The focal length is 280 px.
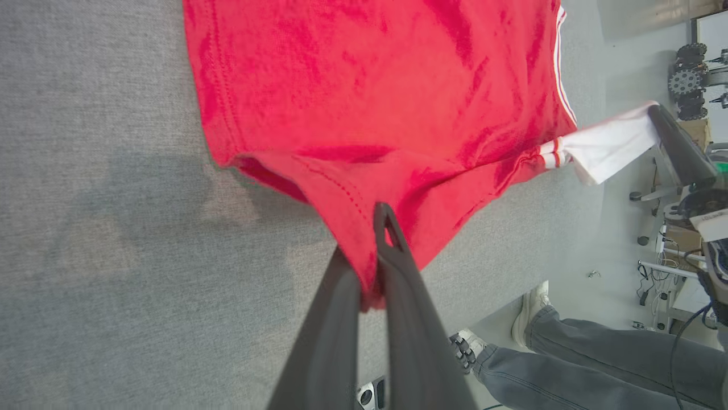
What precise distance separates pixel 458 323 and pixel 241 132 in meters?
0.301

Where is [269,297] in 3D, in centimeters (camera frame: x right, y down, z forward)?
(-6.2, 6.6, 18.2)

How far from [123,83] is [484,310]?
0.393 metres

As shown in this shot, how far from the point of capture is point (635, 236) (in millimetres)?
1860

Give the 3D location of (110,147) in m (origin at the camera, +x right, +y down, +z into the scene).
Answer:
(-0.122, -0.024, 0.129)

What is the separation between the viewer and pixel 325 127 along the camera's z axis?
185 millimetres

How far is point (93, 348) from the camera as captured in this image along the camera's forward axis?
136 mm

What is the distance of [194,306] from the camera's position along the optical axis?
0.159 m

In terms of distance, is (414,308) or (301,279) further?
(301,279)

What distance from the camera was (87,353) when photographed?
0.135m

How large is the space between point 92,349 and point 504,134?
0.349 metres

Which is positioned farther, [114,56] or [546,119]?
[546,119]

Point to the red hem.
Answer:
[364, 227]

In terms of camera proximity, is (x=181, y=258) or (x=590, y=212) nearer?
(x=181, y=258)

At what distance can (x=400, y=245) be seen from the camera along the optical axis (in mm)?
86

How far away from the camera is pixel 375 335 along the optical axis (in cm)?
24.0

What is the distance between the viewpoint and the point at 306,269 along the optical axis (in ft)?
0.631

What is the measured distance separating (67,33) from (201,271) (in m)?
0.130
